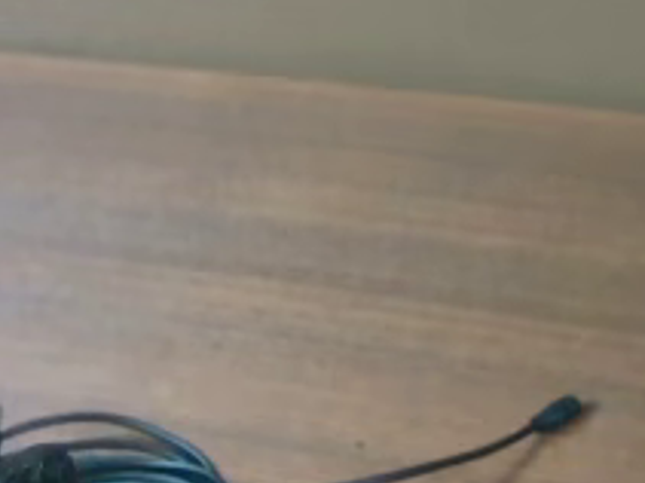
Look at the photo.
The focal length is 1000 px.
(1) Report the depth value at the spot at pixel column 521, row 432. No need to be exact. Reply in plain English.
Solution: Somewhere near 37 centimeters.
(2) Distance of the spot at pixel column 294, row 93 from camera < 100 centimeters? (yes/no)
Solution: Yes
(3) Where along the depth axis is the spot at pixel column 169, row 279, counting from the camera? No need to be exact. Reply in plain English.
Solution: Somewhere near 50 centimeters.
(4) Report the depth value at the spot at pixel column 187, row 316. No need to be exact. Reply in plain English.
Solution: Approximately 47 centimeters.
(5) Check whether the distance from the camera to the spot at pixel column 129, row 184 is below 70 centimeters. (yes/no)
Solution: Yes
(6) Tell me if the spot at pixel column 22, row 288 is nearer to the camera than 30 centimeters. (yes/no)
Solution: No
